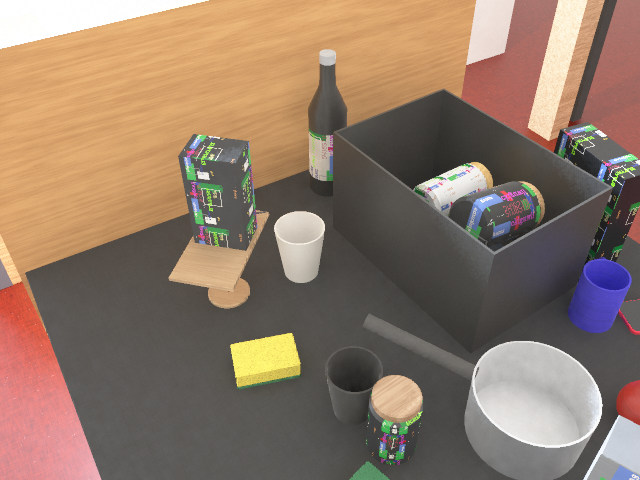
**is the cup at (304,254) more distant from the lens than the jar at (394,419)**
yes

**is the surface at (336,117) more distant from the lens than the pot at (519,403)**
yes

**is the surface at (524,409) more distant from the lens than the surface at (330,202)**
no

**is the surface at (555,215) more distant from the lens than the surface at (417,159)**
no

